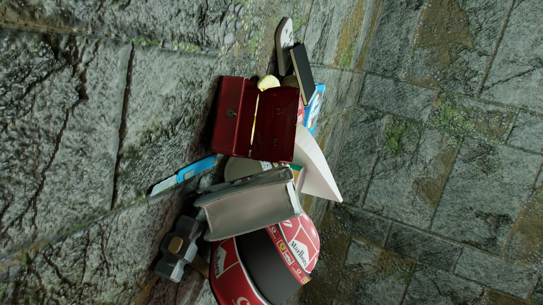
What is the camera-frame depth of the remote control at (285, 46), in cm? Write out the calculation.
Edges: (283, 17), (286, 73)
Actual size across the view ≈ 14.5 cm
Size in pixels = √((286 - 283)² + (73 - 17)²) = 56 px
Focal length ≈ 390 px
Depth = focal length · actual size / size in pixels = 390 · 14.5 / 56 = 101.0 cm
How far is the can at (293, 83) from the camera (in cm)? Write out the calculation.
Edges: (288, 75), (302, 124)
Actual size across the view ≈ 14.8 cm
Size in pixels = √((302 - 288)² + (124 - 75)²) = 51 px
Depth = focal length · actual size / size in pixels = 390 · 14.8 / 51 = 113.2 cm
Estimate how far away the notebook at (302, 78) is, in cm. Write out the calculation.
Edges: (294, 46), (309, 103)
Actual size across the view ≈ 16.2 cm
Size in pixels = √((309 - 294)² + (103 - 46)²) = 59 px
Depth = focal length · actual size / size in pixels = 390 · 16.2 / 59 = 107.1 cm
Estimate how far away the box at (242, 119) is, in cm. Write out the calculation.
Edges: (216, 113), (296, 124)
Actual size across the view ≈ 16.5 cm
Size in pixels = √((296 - 216)² + (124 - 113)²) = 81 px
Depth = focal length · actual size / size in pixels = 390 · 16.5 / 81 = 79.4 cm
